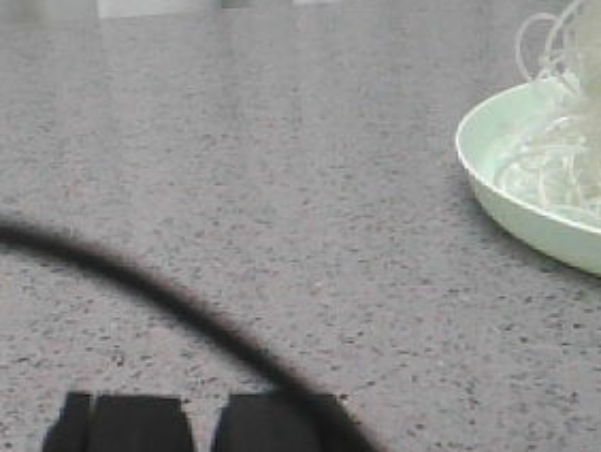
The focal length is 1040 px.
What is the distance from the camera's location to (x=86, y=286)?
1.101 ft

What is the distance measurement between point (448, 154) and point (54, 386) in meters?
0.208

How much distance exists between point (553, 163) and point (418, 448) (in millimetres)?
151

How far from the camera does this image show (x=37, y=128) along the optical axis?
489mm

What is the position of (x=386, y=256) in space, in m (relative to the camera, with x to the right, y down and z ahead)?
(0.028, 0.010, 0.348)

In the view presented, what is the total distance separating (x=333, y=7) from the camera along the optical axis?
2.247 ft

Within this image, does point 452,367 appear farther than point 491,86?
No

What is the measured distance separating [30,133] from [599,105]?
26.2 centimetres

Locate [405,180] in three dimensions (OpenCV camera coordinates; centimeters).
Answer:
(4.0, -1.8, 40.6)

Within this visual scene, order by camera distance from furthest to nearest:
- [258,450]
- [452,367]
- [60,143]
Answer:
[60,143]
[452,367]
[258,450]

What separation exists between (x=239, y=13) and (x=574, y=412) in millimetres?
465

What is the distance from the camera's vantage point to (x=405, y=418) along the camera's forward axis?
0.265 m

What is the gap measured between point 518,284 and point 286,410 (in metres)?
0.223

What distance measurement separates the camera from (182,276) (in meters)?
0.341

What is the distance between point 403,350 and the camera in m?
0.294

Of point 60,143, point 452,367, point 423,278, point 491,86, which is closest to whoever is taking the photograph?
point 452,367

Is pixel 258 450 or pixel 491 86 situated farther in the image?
pixel 491 86

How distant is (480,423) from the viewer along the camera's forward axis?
262 millimetres

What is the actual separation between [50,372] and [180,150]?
0.586 feet

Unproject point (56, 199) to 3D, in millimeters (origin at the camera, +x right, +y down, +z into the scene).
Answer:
(-97, -11, 408)

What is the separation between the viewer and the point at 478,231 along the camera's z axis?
1.188 feet

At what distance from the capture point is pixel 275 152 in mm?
442
